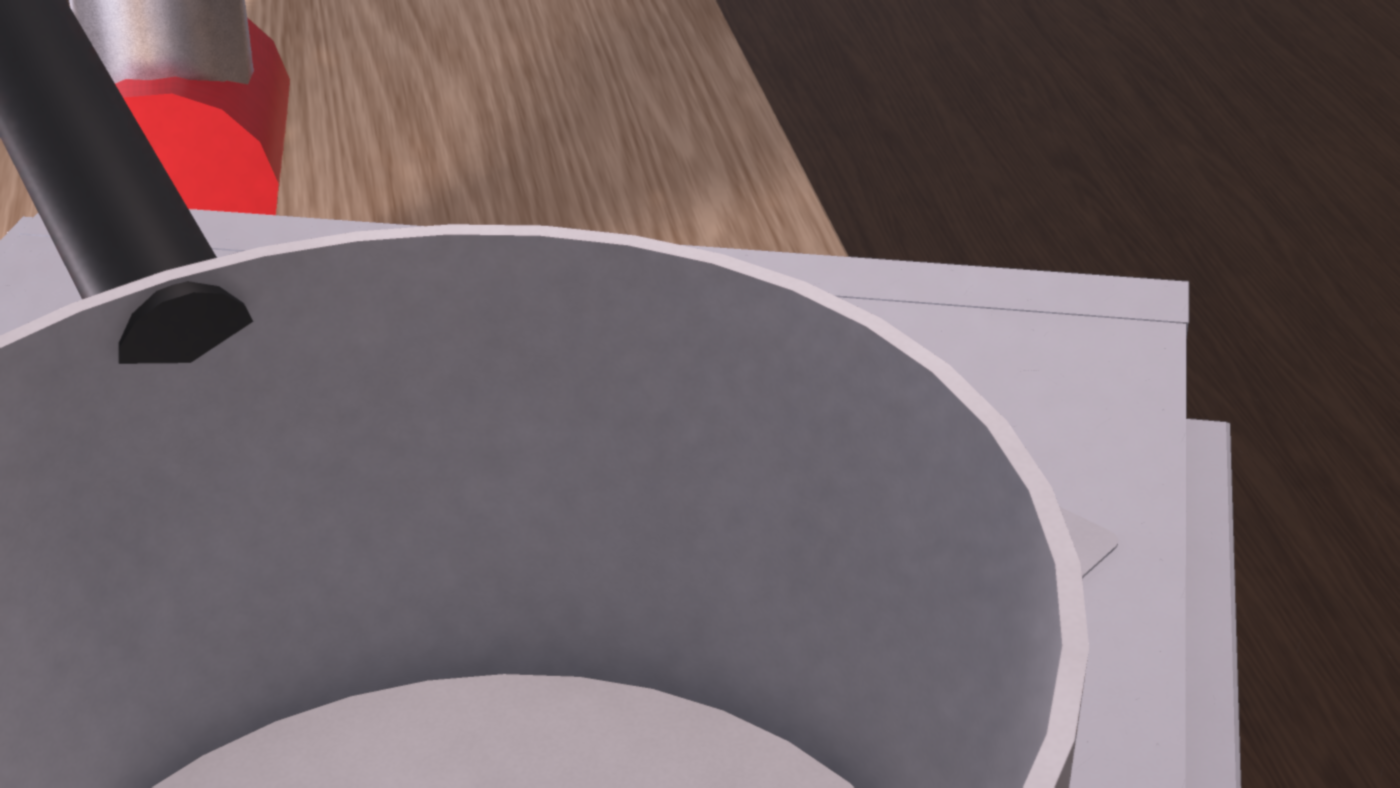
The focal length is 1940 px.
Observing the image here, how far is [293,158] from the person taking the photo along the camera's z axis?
1247mm

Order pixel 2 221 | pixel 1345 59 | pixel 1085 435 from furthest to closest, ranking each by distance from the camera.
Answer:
pixel 1345 59, pixel 2 221, pixel 1085 435

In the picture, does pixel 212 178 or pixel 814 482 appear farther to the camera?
pixel 212 178

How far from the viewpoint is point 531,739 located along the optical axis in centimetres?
33.9

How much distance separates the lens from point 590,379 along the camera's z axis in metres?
0.313

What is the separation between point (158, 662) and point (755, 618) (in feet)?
0.327

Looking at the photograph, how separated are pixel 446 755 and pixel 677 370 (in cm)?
8.3

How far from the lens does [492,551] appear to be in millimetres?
336

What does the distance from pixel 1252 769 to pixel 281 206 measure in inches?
37.77

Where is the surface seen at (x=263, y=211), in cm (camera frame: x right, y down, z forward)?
(-20.9, -8.7, 92.8)

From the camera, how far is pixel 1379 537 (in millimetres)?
1888

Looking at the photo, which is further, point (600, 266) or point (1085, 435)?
point (1085, 435)

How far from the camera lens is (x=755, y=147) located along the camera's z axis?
1.236m

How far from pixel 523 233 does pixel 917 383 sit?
6.9 cm

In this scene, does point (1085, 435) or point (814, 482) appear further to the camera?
point (1085, 435)

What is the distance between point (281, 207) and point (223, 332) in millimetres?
919

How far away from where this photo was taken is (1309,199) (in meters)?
2.419

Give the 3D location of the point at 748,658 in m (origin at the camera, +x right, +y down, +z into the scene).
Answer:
(0.008, 0.045, 0.331)

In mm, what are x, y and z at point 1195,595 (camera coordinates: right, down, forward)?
(101, 41, 398)

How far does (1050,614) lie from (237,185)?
0.742 m

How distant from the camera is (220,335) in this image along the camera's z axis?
0.302m

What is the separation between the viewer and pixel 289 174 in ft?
4.035

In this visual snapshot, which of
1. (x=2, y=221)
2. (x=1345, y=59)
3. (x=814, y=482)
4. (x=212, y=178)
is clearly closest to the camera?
(x=814, y=482)
